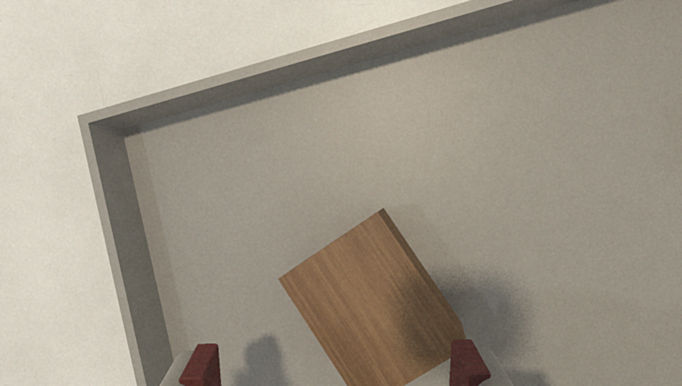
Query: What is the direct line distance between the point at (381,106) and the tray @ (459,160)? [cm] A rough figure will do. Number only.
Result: 4
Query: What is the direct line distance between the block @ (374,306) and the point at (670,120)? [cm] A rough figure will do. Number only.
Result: 14
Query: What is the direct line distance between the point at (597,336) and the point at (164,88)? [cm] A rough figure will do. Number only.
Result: 22
